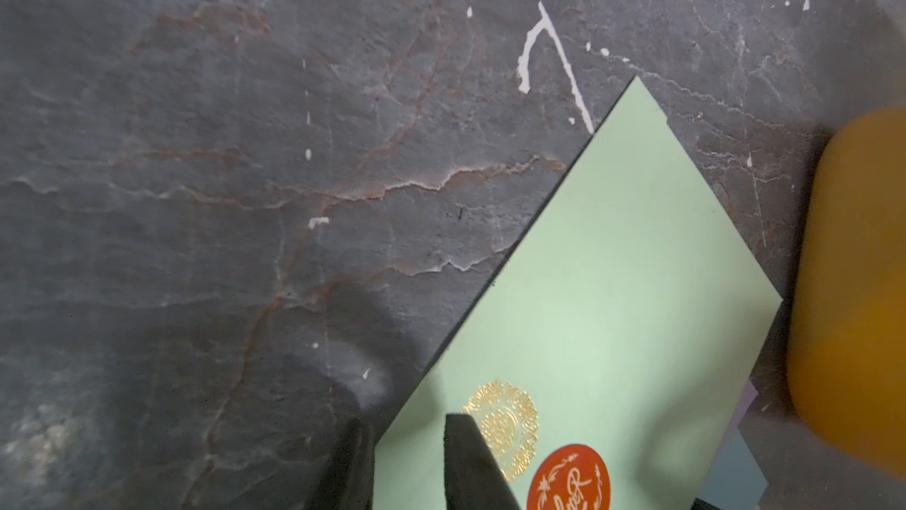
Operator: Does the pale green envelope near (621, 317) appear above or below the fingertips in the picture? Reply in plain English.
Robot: The pale green envelope near (621, 317) appears above the fingertips in the picture.
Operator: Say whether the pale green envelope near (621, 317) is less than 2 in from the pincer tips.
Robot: no
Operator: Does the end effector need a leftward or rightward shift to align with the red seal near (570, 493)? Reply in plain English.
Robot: Relative to the end effector, the red seal near (570, 493) falls on the right.
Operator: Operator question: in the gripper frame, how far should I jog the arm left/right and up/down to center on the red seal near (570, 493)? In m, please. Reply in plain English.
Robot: The in-plane displacement from the gripper axis to the red seal near (570, 493) amounts to 0.049 m right and 0.036 m down.
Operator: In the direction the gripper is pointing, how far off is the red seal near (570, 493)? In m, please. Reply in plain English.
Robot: The fingertips would come level with the red seal near (570, 493) after a forward move of 0.011 m.
